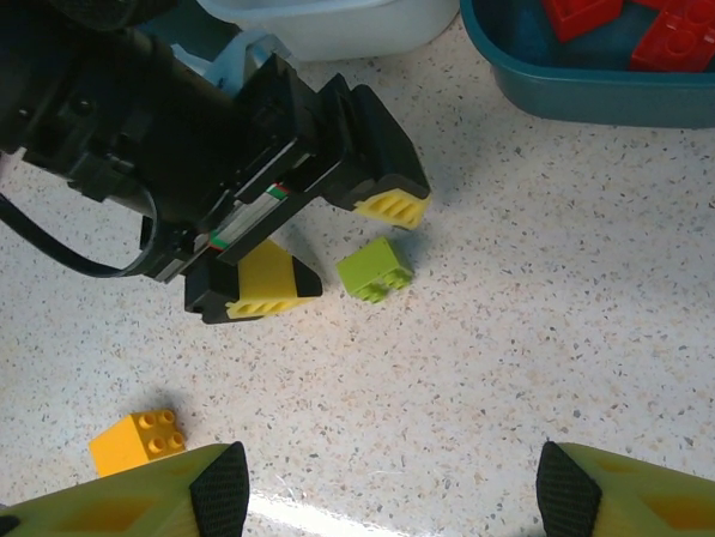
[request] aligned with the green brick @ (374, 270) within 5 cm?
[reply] yes
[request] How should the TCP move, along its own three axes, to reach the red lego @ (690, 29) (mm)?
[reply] 142 mm to the right, 87 mm up, 183 mm forward
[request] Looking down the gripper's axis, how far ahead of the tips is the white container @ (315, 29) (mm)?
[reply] 221 mm
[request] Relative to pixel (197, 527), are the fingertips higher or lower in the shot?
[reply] higher
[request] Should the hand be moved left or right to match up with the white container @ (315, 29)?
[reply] left
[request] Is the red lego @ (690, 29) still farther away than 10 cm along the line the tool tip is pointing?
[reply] yes
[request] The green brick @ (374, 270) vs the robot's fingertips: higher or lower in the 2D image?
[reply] higher
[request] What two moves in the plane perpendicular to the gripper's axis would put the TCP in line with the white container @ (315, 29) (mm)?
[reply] 40 mm to the left, 88 mm up
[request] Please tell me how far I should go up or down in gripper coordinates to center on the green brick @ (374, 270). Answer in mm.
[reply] 26 mm down
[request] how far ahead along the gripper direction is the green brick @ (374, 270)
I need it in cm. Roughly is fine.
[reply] 16 cm
